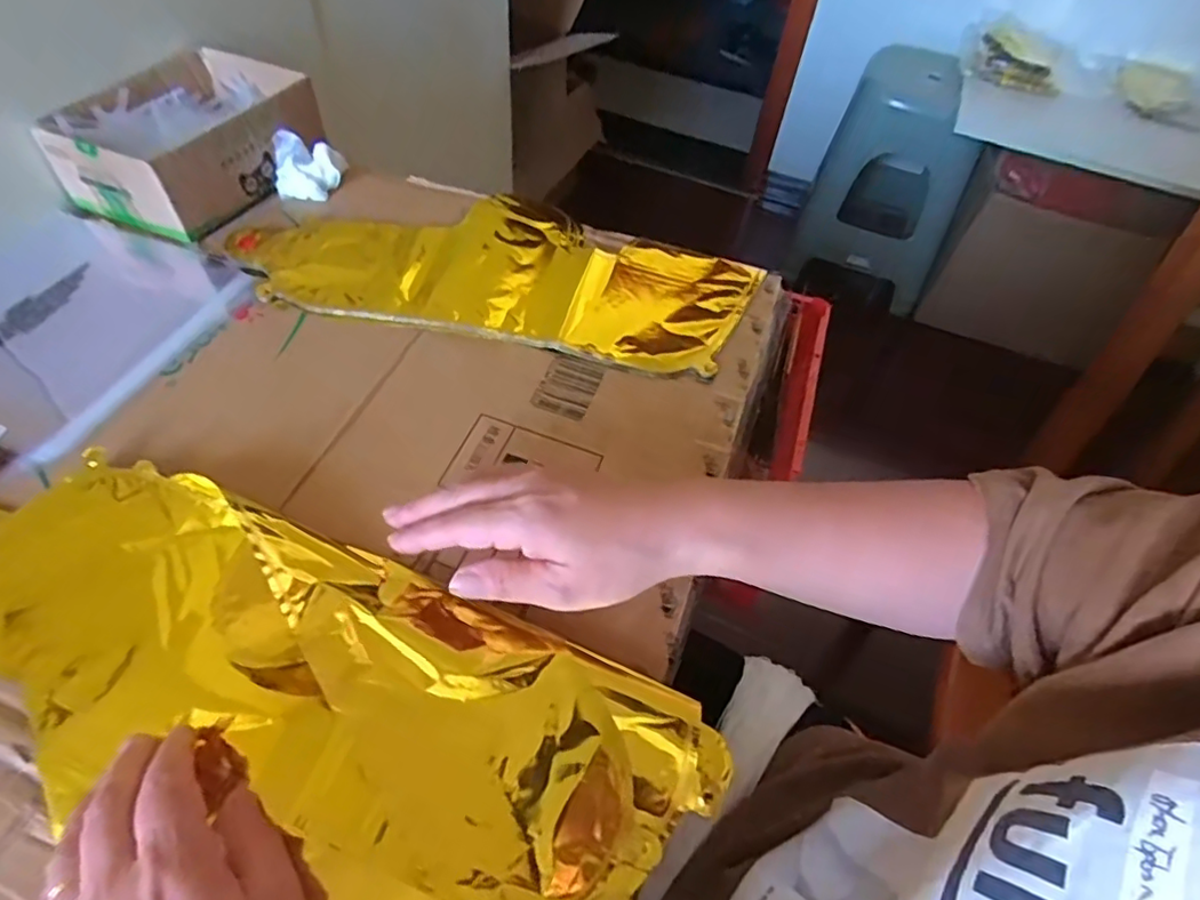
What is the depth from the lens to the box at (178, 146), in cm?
57.4
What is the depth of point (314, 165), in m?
0.566
